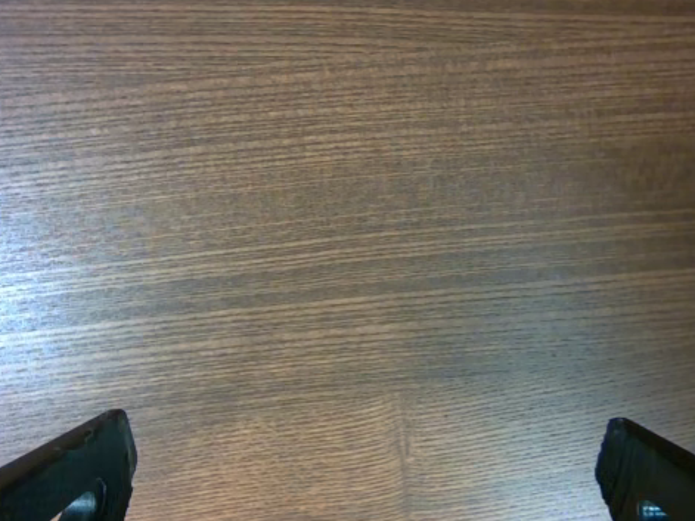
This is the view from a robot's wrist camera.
> How far does the camera sit from pixel (620, 174)?
a: 37.1 cm
b: 21.6 cm
c: 12.5 cm
d: 63.8 cm
b: 21.6 cm
> Find the depth of pixel (407, 235).
a: 92.1 cm
b: 10.0 cm
c: 44.0 cm
d: 21.0 cm
d: 21.0 cm
> Report the depth value at pixel (191, 315).
a: 13.8 cm
b: 20.5 cm
c: 30.5 cm
b: 20.5 cm
> If you measured straight from pixel (542, 468) to pixel (403, 492) with a ruler, what would you get?
a: 3.6 cm
b: 6.6 cm
b: 6.6 cm
> Depth reading at pixel (403, 492)?
a: 11.4 cm
b: 21.3 cm
b: 21.3 cm
> How much distance separates the camera from pixel (542, 468)?
a: 9.0 cm
b: 14.0 cm
c: 21.7 cm
c: 21.7 cm
